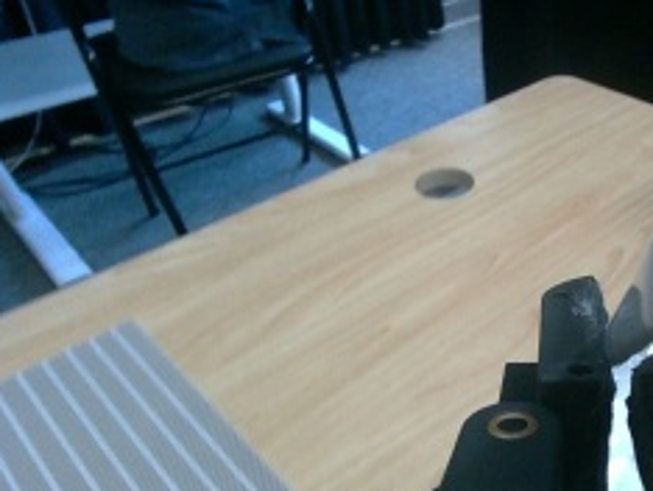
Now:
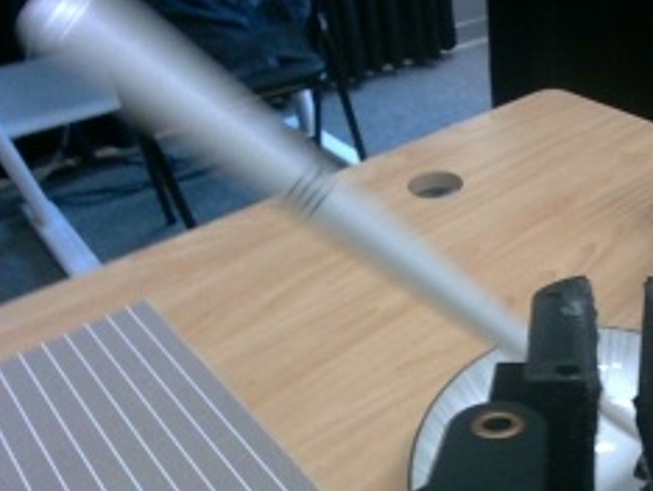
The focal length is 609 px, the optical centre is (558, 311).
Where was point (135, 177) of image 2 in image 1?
[113, 166]
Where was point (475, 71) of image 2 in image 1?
[466, 51]
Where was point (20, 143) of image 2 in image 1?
out of view
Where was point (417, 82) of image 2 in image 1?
[405, 63]
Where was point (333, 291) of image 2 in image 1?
[341, 307]
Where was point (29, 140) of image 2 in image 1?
out of view
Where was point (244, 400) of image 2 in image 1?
[249, 437]
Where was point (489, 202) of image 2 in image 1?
[504, 202]
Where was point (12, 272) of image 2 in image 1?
out of view
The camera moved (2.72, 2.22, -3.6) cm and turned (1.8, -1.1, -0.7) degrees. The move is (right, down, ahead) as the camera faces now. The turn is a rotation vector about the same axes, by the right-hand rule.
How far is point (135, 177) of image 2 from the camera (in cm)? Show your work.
Match in image 1: (113, 166)
Lens distortion: small
With the camera's turn undone = (113, 166) rotated by (-1.8, 1.1, 0.7) degrees = (135, 183)
Parallax in y = 183 - 177 = 6 px, too small to triangulate
Depth: about 175.3 cm
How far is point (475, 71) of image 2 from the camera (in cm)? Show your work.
Match in image 1: (466, 51)
Lens distortion: small
With the camera's turn undone = (466, 51) rotated by (-1.8, 1.1, 0.7) degrees = (482, 73)
Parallax in x = 482 - 475 = 7 px, too small to triangulate
Depth: about 245.3 cm
